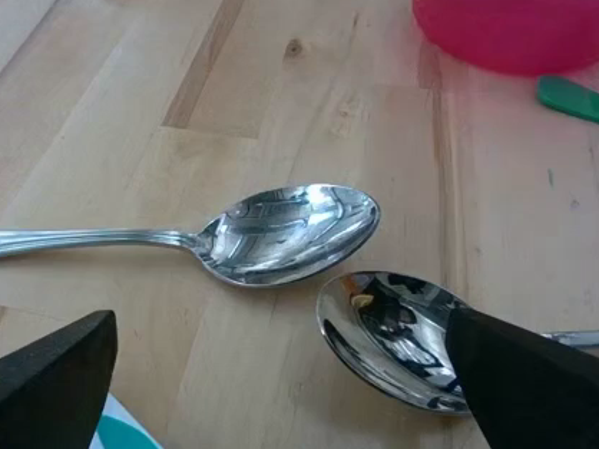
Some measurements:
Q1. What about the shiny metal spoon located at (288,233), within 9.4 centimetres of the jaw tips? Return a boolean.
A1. True

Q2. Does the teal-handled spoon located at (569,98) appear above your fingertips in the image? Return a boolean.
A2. True

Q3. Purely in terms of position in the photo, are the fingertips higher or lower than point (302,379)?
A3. Higher

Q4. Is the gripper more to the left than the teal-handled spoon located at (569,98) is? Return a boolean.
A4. True

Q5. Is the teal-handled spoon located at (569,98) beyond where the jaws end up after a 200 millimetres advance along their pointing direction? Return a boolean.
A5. False

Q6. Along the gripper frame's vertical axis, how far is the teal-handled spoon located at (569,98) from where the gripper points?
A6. 4.8 centimetres up

